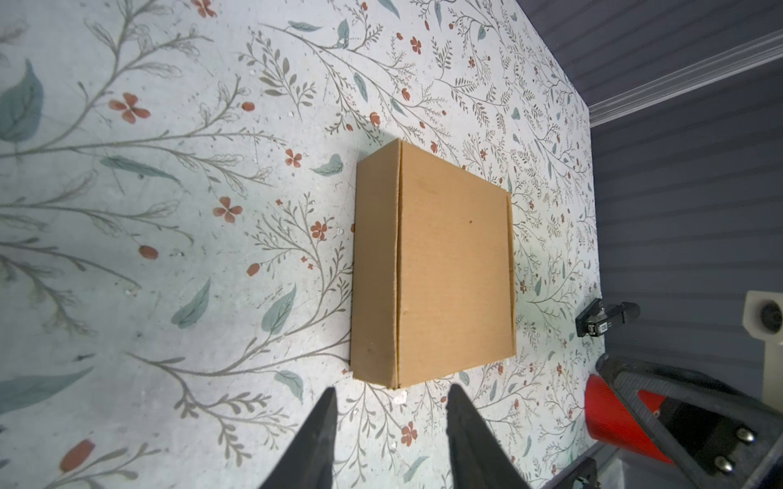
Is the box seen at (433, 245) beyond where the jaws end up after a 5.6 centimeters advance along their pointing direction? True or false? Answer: true
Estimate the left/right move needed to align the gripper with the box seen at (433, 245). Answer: right: 3.0 centimeters
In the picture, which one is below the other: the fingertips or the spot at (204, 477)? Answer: the spot at (204, 477)
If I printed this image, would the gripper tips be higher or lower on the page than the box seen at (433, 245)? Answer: lower
